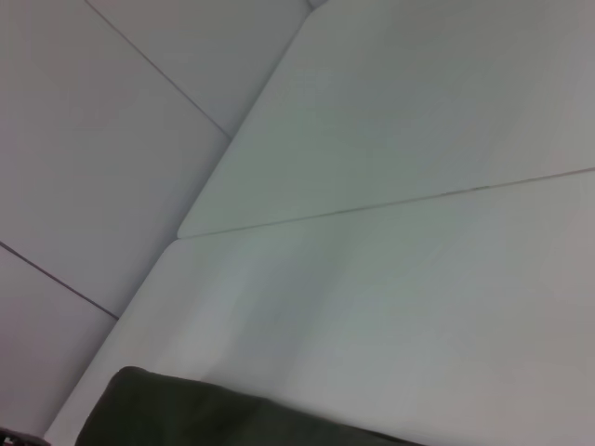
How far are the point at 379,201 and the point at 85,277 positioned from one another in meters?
0.54

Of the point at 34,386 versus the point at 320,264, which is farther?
the point at 34,386

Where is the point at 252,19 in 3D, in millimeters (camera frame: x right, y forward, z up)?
(-102, 1135, 414)

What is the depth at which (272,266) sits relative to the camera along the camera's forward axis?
666mm

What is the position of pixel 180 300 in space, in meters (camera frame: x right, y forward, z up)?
(-0.171, 0.791, -0.105)

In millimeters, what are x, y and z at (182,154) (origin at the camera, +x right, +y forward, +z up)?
(-219, 1025, 129)

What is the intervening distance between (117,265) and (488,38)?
0.66m

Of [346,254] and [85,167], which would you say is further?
[85,167]

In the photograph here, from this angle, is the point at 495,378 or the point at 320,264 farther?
the point at 320,264

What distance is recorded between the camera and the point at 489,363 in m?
0.38

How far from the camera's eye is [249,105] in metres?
1.13

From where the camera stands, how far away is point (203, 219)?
93.0 cm

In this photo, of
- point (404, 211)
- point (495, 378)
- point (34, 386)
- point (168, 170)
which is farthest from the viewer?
point (168, 170)

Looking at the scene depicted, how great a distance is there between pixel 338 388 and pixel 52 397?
587 mm

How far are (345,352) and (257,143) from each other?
0.56 metres

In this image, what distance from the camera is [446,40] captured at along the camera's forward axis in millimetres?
714

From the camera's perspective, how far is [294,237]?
674 mm

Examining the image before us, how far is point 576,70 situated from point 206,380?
47.3cm

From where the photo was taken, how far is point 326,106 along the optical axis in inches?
33.62

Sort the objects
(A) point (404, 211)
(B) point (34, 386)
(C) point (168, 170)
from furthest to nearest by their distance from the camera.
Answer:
(C) point (168, 170)
(B) point (34, 386)
(A) point (404, 211)

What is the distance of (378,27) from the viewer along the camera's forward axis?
0.90 m

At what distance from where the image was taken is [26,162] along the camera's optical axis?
851 millimetres

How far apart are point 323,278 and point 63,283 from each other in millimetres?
498
